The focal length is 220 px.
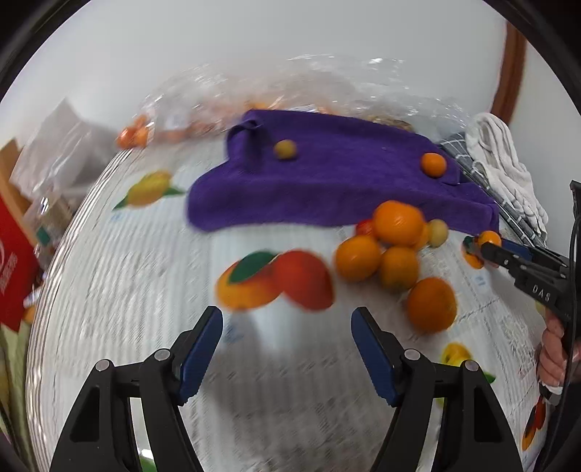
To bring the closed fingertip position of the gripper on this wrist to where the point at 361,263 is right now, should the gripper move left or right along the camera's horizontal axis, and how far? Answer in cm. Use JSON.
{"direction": "right", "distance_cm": 5.0}

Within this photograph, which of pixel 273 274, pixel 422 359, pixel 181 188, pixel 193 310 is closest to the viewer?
pixel 422 359

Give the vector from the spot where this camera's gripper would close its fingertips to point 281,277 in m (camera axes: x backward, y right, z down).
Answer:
(-0.027, -0.004, -0.017)

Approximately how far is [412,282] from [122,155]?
41.3 cm

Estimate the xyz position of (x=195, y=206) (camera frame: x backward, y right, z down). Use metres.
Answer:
(-0.167, -0.074, -0.037)

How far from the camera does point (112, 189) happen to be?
0.677 ft

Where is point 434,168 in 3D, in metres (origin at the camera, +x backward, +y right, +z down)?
(-0.261, 0.217, -0.124)

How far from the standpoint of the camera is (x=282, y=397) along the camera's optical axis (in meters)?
0.107

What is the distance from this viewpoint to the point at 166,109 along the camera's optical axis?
0.808 ft

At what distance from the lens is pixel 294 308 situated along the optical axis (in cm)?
14.3

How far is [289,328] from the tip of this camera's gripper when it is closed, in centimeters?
1.3

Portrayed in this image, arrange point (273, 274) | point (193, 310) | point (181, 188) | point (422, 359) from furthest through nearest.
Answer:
point (181, 188) > point (273, 274) > point (193, 310) > point (422, 359)

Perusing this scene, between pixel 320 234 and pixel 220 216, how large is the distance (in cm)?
8.5

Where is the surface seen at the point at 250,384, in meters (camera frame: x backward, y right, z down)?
(-0.110, -0.021, 0.075)

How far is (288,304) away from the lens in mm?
144

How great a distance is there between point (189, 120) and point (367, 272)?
306 millimetres

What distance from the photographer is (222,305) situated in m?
0.140

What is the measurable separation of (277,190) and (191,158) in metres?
0.158

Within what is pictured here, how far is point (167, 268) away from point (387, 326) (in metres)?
0.167

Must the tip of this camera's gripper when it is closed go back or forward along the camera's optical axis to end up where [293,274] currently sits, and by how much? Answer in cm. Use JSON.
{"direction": "forward", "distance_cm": 2.9}

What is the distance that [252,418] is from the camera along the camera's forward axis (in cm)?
9.7

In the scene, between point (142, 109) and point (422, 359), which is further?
point (142, 109)

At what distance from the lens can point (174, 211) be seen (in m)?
0.190

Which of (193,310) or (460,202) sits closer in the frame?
(193,310)

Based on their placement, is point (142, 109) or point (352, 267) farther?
point (142, 109)

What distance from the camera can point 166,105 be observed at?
0.244 metres

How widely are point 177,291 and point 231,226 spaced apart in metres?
0.070
